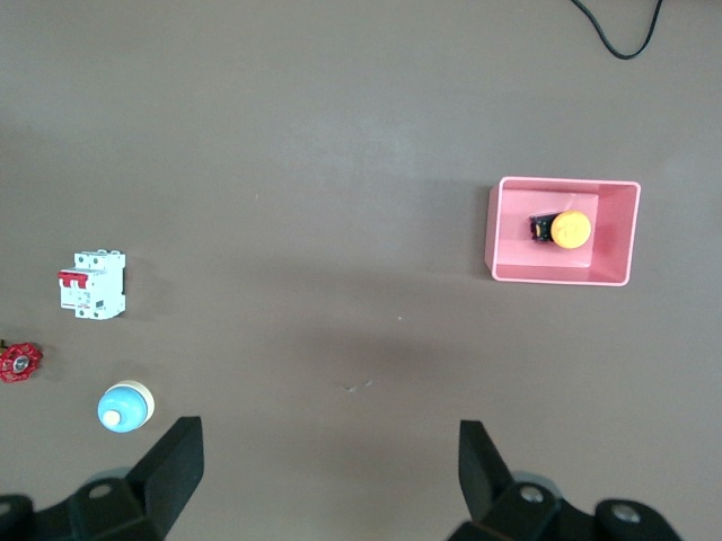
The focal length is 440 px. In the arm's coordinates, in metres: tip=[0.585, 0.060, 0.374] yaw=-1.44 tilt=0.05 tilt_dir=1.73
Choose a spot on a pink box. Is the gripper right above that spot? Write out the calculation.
Pink box: pixel (514, 258)
Going straight down, the gripper lands at: (366, 284)
Error right in the picture ≈ 0.180 m
Error up in the picture ≈ 0.031 m
Picture right, in the arm's axes = (cos(yaw), sin(yaw)) = (cos(-1.44), sin(-1.44)) = (0.130, -0.991)
Picture up, in the arm's axes = (-sin(yaw), cos(yaw)) = (0.991, 0.130)
Move = error right × picture right + error up × picture up = 0.180 × (0.130, -0.991) + 0.031 × (0.991, 0.130) = (0.054, -0.174) m
Goal = tip + move = (0.585, 0.060) + (0.054, -0.174) = (0.639, -0.114) m
Length of the move = √(0.054² + (-0.174)²) = 0.182 m
Lined up (within 0.02 m)? 0.182 ≥ 0.02, so no
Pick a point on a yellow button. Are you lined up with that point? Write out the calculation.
Yellow button: pixel (570, 225)
Going straight down, the gripper lands at: (366, 284)
Error right in the picture ≈ 0.210 m
Error up in the picture ≈ 0.070 m
Picture right, in the arm's axes = (cos(yaw), sin(yaw)) = (cos(-1.44), sin(-1.44)) = (0.130, -0.991)
Picture up, in the arm's axes = (-sin(yaw), cos(yaw)) = (0.991, 0.130)
Move = error right × picture right + error up × picture up = 0.210 × (0.130, -0.991) + 0.070 × (0.991, 0.130) = (0.097, -0.199) m
Goal = tip + move = (0.585, 0.060) + (0.097, -0.199) = (0.682, -0.139) m
Length of the move = √(0.097² + (-0.199)²) = 0.221 m
Lined up (within 0.02 m)? 0.221 ≥ 0.02, so no
